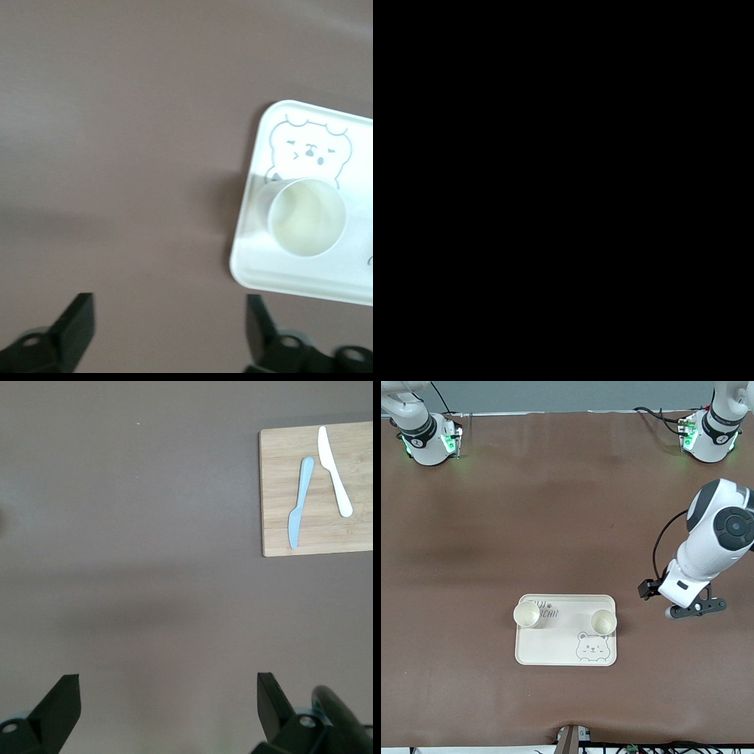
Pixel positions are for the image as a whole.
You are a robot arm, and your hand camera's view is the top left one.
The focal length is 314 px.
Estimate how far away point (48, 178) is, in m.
0.344
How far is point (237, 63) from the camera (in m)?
0.347
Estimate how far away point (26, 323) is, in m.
0.362
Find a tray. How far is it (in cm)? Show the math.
Location: (282, 274)
Endpoints: (335, 299), (361, 117)
Apparent size = √((361 − 335)² + (299 − 117)²) = 184 px
Real size ≈ 22.6 cm
Depth = focal length × real size ÷ apparent size = 314 × 22.6 ÷ 184 = 38.6 cm
